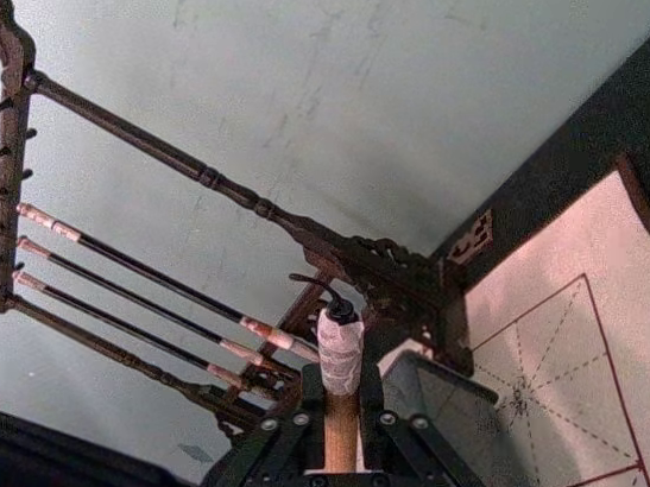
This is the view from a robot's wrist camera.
Question: Distance, the spot at pixel (585, 435) to the white end cap at (340, 348)?
1) 24 millimetres 2) 41 millimetres 3) 128 millimetres 4) 73 millimetres
Answer: 3)

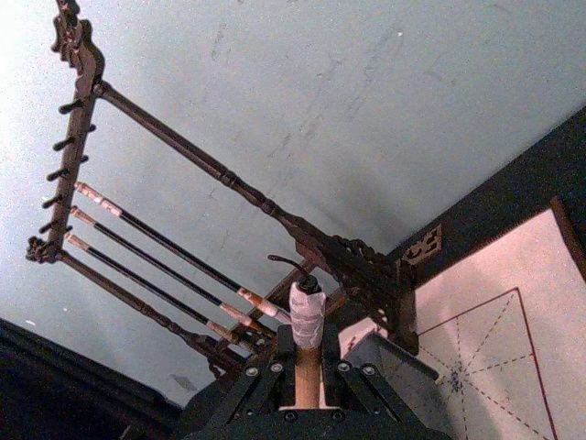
Question: Distance, the spot at pixel (540, 278) to the white end cap at (306, 311)?
1) 172 millimetres 2) 342 millimetres
Answer: 1)

